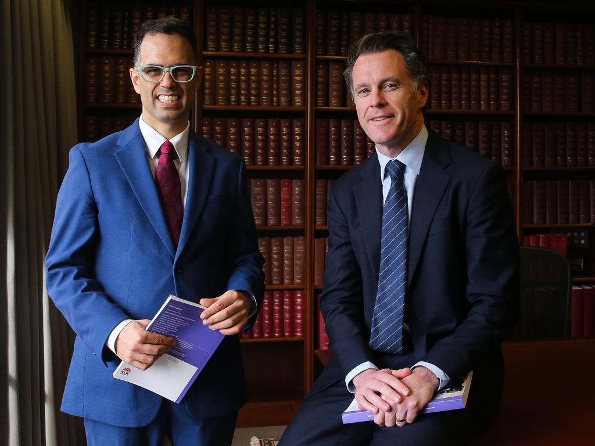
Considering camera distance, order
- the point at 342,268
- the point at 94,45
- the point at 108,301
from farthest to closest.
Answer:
the point at 94,45 > the point at 342,268 > the point at 108,301

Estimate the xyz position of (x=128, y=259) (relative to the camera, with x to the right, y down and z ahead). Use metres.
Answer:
(-0.42, 0.09, 1.35)

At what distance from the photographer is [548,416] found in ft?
4.51

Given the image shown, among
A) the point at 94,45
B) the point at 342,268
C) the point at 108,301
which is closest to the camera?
the point at 108,301

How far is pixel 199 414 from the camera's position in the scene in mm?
1371

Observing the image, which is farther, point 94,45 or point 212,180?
point 94,45

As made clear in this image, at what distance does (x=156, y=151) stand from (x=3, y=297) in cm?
95

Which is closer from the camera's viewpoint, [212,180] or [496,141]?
[212,180]

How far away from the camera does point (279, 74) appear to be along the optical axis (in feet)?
11.0

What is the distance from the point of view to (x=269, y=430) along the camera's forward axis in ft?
10.9

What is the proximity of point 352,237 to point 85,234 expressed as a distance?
29.5 inches

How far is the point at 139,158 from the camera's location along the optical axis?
1.39 m

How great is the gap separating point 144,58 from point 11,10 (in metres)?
0.98

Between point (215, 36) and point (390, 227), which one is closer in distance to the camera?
point (390, 227)

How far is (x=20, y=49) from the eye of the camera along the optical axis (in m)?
2.05

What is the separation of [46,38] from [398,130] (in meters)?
1.64

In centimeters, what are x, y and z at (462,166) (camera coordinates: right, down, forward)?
(46, -16, 151)

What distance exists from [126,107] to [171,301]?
2302 mm

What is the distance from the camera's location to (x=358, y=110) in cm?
162

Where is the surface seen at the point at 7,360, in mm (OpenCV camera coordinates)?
(-1030, 488, 1931)

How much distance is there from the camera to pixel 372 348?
1.53 metres

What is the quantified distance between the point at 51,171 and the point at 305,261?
1.62m

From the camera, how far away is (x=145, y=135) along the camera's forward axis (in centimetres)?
145
